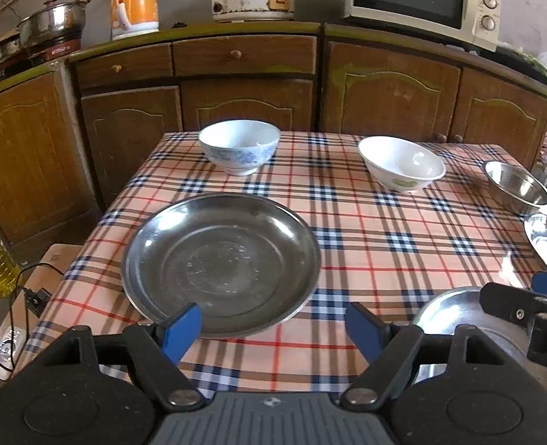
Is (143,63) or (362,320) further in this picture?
(143,63)

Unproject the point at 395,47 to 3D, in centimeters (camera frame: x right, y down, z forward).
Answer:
(31.0, -45.2, 62.9)

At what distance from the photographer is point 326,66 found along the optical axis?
0.69 meters

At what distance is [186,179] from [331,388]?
1.243ft

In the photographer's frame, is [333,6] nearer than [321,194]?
No

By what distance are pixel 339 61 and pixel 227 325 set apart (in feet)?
2.25

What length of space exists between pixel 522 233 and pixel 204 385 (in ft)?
1.74

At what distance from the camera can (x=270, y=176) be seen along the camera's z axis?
491mm

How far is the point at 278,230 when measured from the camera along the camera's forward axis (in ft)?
1.21

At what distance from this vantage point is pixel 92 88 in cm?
76.3

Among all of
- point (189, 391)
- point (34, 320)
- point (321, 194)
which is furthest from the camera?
point (321, 194)

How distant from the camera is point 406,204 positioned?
0.44 metres

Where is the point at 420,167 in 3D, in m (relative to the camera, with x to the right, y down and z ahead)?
(0.258, -0.099, 0.478)

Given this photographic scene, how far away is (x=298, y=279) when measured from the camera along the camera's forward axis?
307 millimetres

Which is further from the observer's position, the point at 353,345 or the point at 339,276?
the point at 339,276

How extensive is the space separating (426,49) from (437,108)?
0.556 feet

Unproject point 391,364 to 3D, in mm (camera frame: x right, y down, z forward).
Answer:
(32, 37, 70)

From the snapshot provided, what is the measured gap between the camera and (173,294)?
0.30 meters

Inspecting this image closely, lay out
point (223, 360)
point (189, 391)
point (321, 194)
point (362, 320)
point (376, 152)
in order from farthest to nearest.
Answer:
point (376, 152)
point (321, 194)
point (223, 360)
point (362, 320)
point (189, 391)

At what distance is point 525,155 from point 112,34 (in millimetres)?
1422

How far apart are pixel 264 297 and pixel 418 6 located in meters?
0.85

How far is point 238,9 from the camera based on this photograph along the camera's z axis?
0.73 m

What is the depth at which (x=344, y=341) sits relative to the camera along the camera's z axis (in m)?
0.26
